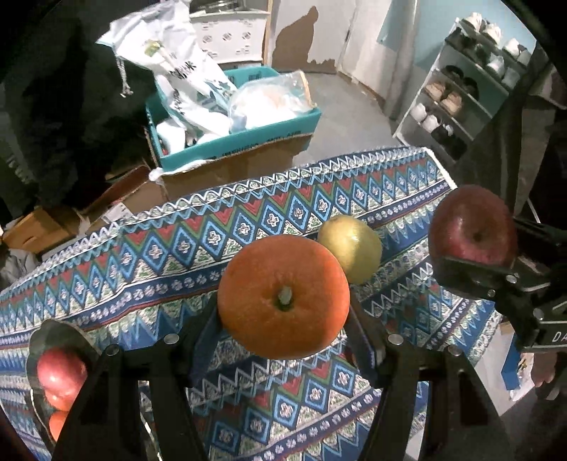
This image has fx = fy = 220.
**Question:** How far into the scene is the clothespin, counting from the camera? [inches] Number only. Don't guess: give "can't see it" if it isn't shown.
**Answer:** can't see it

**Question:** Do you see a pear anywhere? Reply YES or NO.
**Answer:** YES.

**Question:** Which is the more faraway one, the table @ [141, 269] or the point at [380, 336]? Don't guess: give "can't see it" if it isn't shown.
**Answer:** table @ [141, 269]

